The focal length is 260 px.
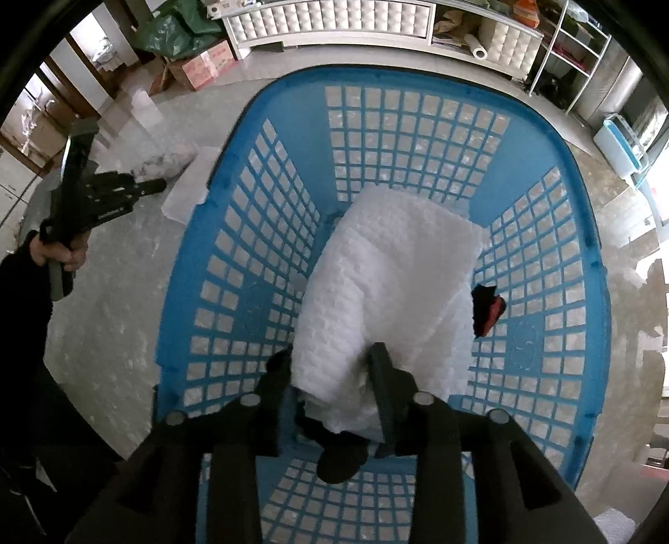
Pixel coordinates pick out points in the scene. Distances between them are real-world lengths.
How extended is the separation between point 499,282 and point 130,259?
370mm

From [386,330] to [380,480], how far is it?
13.4 centimetres

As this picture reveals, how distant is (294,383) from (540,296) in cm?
13.7

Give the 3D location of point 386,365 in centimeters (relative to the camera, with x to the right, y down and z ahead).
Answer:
(2.0, 3.3, 10.0)

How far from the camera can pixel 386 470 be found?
0.157m

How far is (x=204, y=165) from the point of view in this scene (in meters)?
0.226

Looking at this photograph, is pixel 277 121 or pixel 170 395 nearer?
pixel 170 395

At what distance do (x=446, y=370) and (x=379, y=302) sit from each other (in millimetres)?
47

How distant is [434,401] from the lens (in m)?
0.073

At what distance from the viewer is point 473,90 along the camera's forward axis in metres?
0.095

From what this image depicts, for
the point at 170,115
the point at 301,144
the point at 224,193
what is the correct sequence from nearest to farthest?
the point at 224,193
the point at 301,144
the point at 170,115

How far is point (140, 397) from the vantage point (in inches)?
7.50

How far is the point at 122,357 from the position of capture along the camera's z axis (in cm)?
20.3

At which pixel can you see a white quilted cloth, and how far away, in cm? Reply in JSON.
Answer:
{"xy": [389, 285], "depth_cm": 12.6}

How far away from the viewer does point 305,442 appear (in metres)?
0.167

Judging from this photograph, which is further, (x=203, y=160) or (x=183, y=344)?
(x=203, y=160)

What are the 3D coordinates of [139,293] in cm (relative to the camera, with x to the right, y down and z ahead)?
(-21.5, 0.9, 21.8)

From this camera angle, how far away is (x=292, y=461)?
0.526 ft
